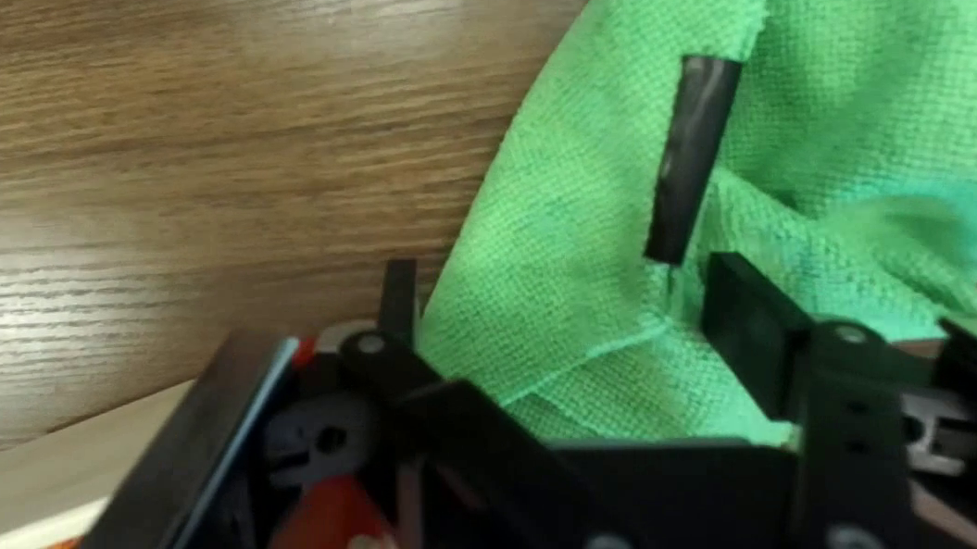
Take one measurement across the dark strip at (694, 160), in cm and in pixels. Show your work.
Actual size ≈ 1.3 cm
Opposite edges: (663, 154), (713, 165)
Apparent size = √((713 - 663)² + (165 - 154)²) = 51 px
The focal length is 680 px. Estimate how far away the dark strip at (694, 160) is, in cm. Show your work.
Depth = focal length · actual size / apparent size = 680 · 1.3 / 51 = 17.3 cm
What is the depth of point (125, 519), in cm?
7.6
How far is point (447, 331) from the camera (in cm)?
18.9
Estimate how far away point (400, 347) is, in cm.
12.1
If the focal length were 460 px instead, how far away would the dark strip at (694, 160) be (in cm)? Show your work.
Depth = focal length · actual size / apparent size = 460 · 1.3 / 51 = 11.7 cm
